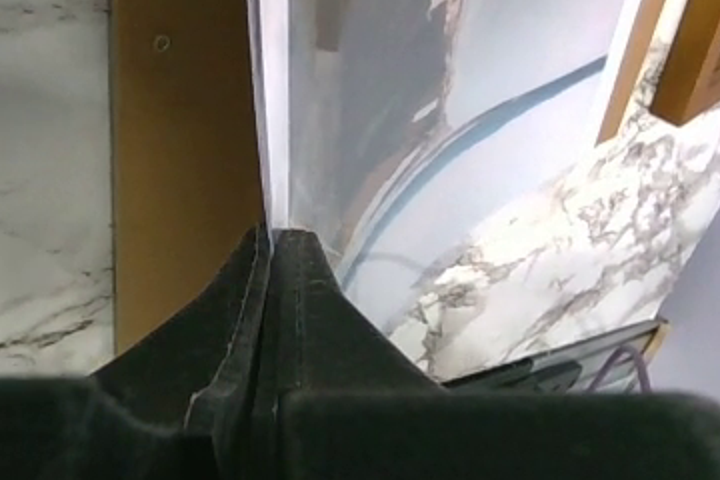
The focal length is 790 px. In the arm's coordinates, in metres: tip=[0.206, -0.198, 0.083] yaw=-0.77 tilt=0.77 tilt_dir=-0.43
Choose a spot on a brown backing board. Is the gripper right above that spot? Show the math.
Brown backing board: at (181, 21)
Going straight down, the gripper lands at: (93, 99)
Gap right in the image ≈ 0.024 m
Gap up in the image ≈ 0.015 m
Image right, in the arm's axes = (cos(yaw), sin(yaw)) = (cos(-0.77), sin(-0.77)) = (0.718, -0.696)
Image up, in the arm's axes = (-sin(yaw), cos(yaw)) = (0.696, 0.718)
Move = gap right * image right + gap up * image up = 0.024 * (0.718, -0.696) + 0.015 * (0.696, 0.718) = (0.028, -0.006) m
Target = tip + move = (0.206, -0.198) + (0.028, -0.006) = (0.234, -0.204) m
Distance to move = sqrt(0.028^2 + (-0.006)^2) = 0.029 m
Lined up (within 0.02 m)? 0.029 >= 0.02, so no
